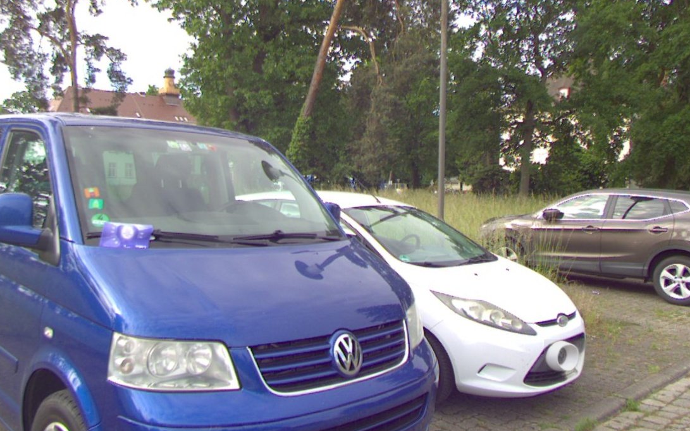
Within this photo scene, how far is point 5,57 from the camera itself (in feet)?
139

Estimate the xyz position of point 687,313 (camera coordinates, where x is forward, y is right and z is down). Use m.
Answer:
(8.60, 4.39, 1.22)

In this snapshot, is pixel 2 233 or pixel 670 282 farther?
pixel 670 282

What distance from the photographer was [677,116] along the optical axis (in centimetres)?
4420

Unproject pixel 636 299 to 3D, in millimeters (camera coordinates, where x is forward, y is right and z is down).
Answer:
(9466, 4138, 1145)

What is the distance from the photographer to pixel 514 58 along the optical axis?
148 ft

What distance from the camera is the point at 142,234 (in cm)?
276

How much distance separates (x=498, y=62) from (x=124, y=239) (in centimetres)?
3710

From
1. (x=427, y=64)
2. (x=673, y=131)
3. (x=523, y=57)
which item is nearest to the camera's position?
(x=427, y=64)

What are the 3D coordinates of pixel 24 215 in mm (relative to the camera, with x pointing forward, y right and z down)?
(2718, -1446, 0)

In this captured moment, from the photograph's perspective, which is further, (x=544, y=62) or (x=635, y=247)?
(x=544, y=62)

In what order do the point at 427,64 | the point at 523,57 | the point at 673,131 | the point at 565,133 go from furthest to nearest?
the point at 565,133 → the point at 673,131 → the point at 523,57 → the point at 427,64

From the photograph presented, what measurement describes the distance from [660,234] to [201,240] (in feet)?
27.6

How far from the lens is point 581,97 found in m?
41.6

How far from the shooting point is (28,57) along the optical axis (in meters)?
43.3

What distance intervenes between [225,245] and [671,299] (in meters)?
8.44

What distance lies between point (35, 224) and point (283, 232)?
1.18 m

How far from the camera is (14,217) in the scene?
2.70 meters

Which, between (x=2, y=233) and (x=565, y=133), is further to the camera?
(x=565, y=133)

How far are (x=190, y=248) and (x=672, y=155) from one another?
49.9m

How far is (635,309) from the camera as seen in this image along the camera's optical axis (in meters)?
8.75

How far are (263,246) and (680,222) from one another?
8193mm

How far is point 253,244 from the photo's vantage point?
2998 millimetres
